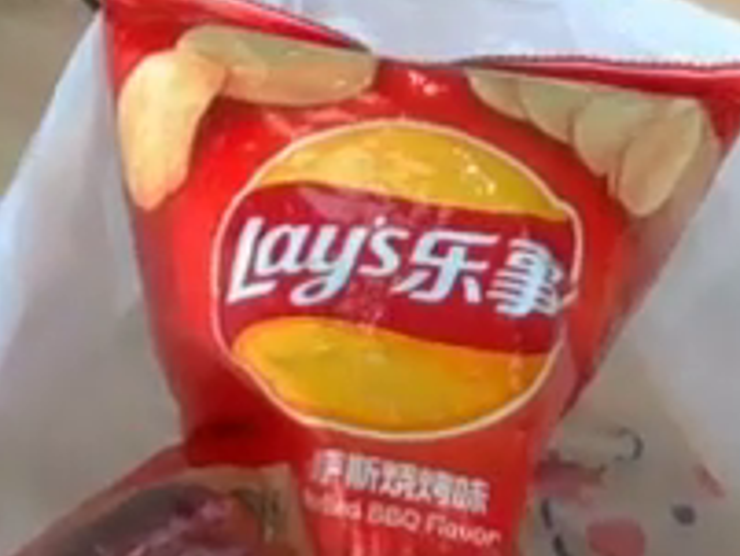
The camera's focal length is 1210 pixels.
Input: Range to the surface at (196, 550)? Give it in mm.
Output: 245 mm.
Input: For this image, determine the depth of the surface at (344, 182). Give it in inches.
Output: 10.3 in.
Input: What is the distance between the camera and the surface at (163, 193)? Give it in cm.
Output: 28.1 cm.
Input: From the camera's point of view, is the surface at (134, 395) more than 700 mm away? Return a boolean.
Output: False
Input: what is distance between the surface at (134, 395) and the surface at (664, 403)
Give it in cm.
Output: 16.0 cm.
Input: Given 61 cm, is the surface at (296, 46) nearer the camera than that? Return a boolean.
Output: True
